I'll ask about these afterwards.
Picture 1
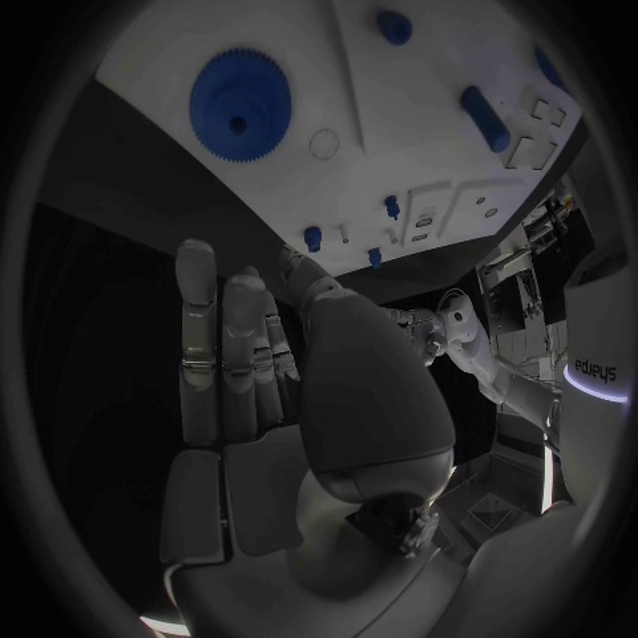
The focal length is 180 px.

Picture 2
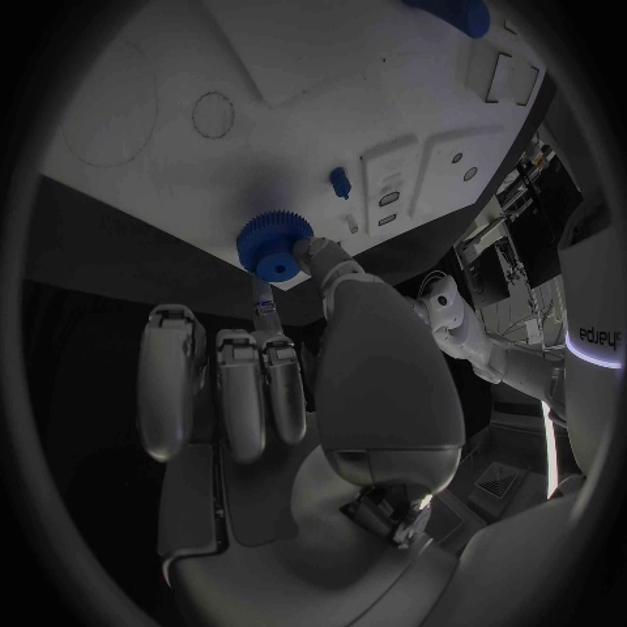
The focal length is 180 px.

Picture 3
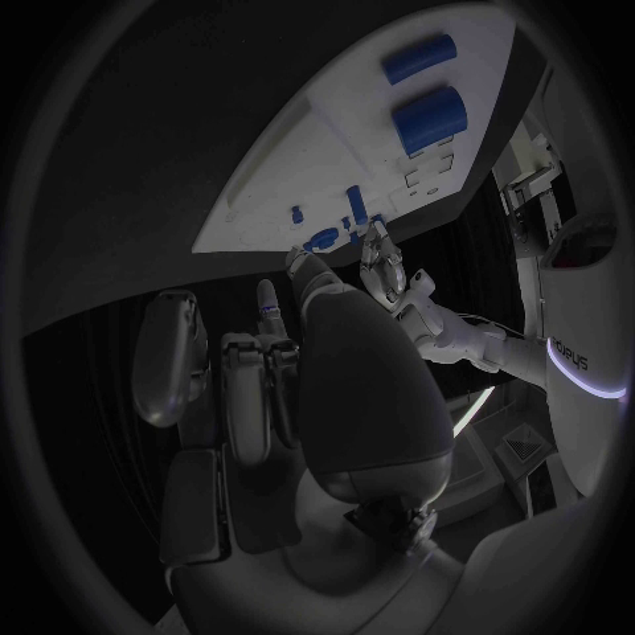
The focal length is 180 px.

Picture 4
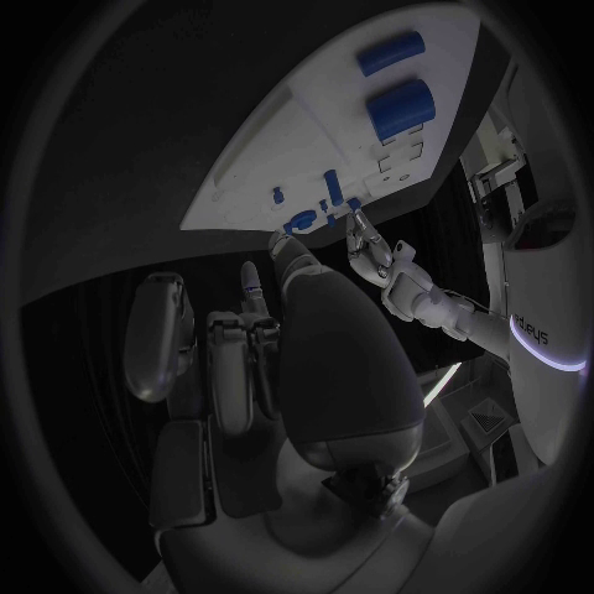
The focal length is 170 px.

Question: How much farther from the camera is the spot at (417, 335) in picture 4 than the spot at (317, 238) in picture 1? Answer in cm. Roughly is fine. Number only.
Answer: 92

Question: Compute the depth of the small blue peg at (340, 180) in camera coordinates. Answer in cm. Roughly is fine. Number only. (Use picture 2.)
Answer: 13

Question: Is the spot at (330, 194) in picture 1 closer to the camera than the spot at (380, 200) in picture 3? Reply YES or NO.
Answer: YES

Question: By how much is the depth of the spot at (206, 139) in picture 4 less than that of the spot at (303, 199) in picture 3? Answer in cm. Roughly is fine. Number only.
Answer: 7

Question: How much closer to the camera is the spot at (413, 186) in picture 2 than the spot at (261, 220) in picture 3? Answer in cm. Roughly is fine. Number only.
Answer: 7

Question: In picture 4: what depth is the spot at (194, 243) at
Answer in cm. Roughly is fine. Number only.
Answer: 30

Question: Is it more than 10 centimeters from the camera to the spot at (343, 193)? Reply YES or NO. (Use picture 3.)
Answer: YES

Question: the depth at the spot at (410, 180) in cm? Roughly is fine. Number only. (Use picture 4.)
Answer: 28

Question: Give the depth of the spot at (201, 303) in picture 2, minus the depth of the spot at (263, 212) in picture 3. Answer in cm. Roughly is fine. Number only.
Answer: 7

